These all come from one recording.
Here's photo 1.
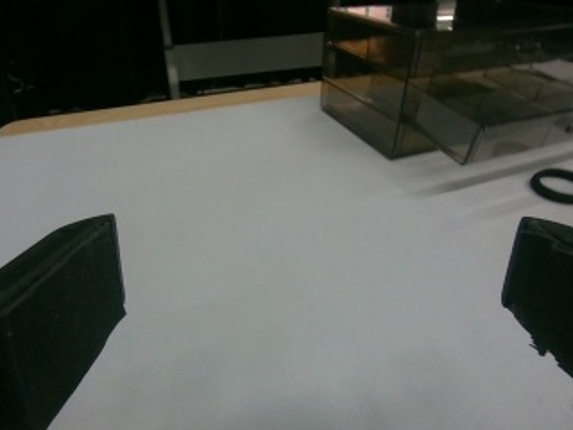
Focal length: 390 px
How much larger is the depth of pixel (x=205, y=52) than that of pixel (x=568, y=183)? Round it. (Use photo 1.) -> That's about 140 cm.
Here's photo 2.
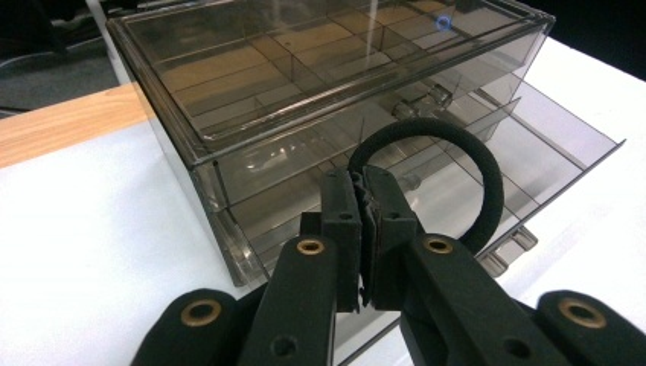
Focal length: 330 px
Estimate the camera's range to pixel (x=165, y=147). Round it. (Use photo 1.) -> Depth: 36 cm.
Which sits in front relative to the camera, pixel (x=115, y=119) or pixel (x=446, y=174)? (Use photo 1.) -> Pretty sure it's pixel (x=446, y=174).
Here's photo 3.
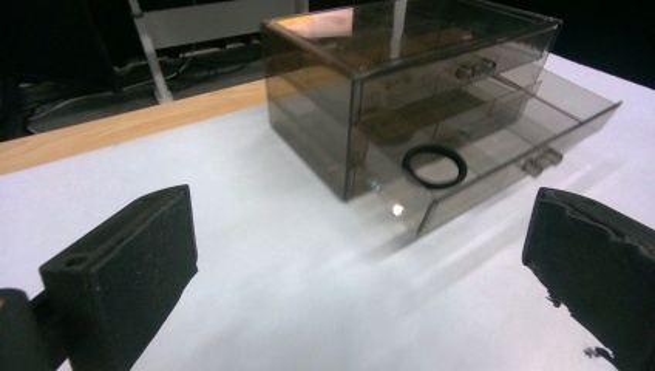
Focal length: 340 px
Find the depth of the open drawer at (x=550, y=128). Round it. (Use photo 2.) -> Roughly 23 cm from the viewpoint.
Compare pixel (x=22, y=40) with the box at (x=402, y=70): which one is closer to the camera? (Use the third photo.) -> That would be the box at (x=402, y=70).
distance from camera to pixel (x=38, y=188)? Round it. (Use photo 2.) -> That's 23 cm.
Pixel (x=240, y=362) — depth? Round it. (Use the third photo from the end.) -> The camera is 18 cm from pixel (x=240, y=362).
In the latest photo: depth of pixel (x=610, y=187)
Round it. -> It's about 29 cm away.
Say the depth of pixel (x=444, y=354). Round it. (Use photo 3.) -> It's about 19 cm away.
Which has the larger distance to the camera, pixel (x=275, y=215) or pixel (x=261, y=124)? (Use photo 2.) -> Looks like pixel (x=275, y=215).
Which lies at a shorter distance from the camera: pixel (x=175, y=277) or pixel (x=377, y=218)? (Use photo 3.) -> It looks like pixel (x=175, y=277) is nearer.
